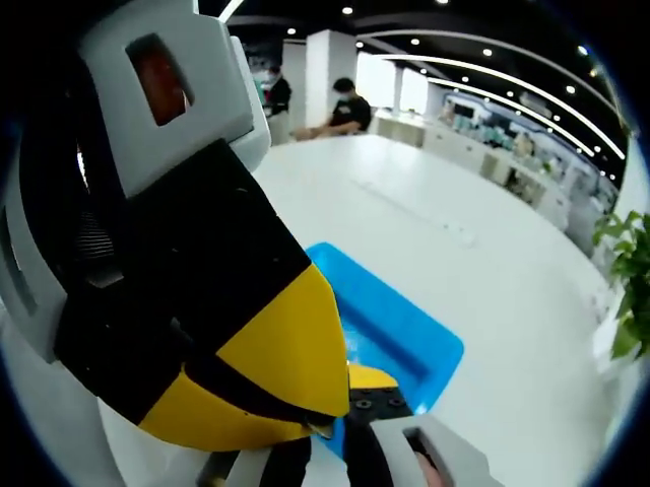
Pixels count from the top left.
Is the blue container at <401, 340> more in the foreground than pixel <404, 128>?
yes
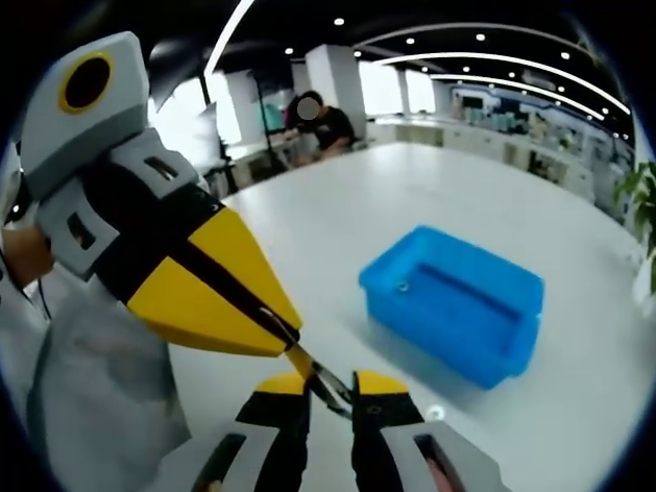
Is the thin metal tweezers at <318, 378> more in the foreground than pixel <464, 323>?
yes
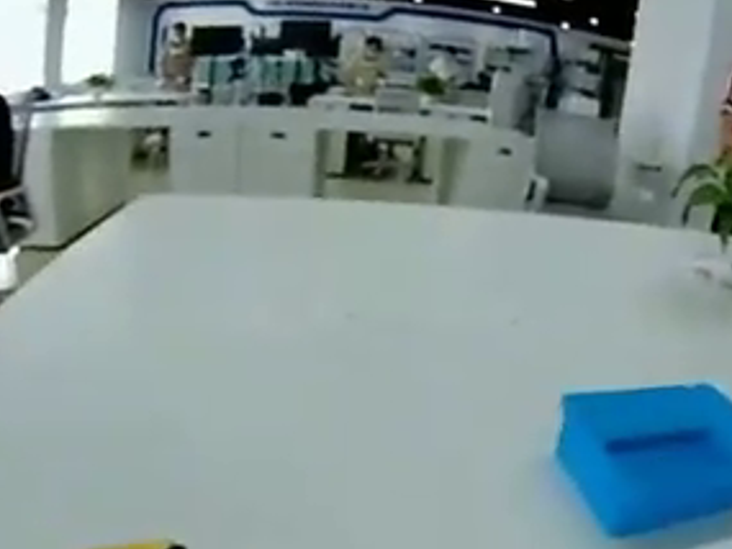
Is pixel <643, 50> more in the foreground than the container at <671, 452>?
no
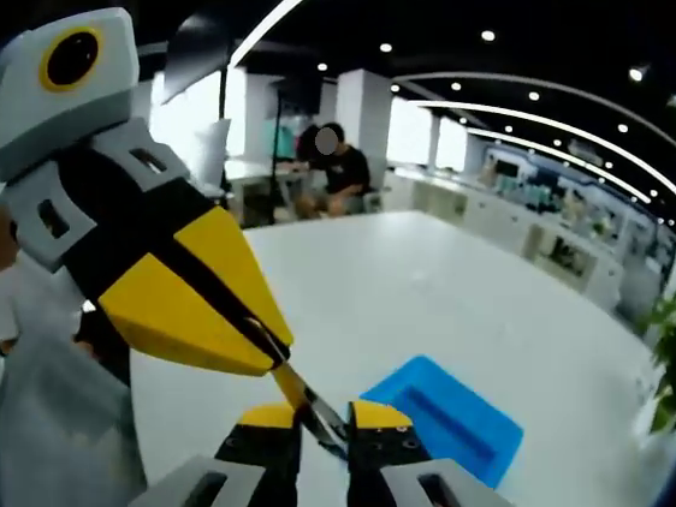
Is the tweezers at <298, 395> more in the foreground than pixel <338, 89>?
yes
